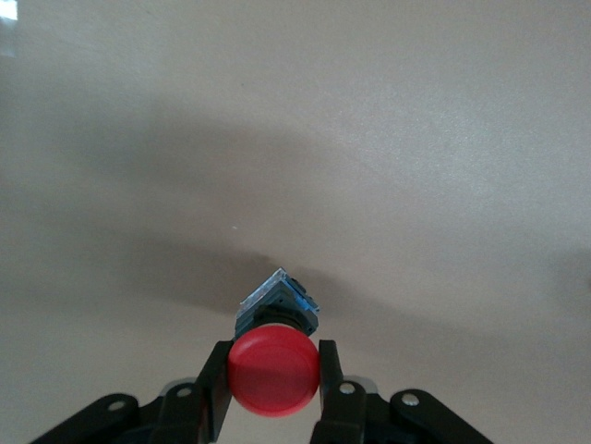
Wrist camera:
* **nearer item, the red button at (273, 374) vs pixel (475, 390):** red button at (273, 374)
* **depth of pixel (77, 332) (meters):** 0.247
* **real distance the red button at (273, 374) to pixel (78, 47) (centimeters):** 20.5
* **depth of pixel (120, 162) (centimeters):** 21.7
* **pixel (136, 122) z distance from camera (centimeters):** 21.1
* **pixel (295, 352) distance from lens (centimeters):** 14.3
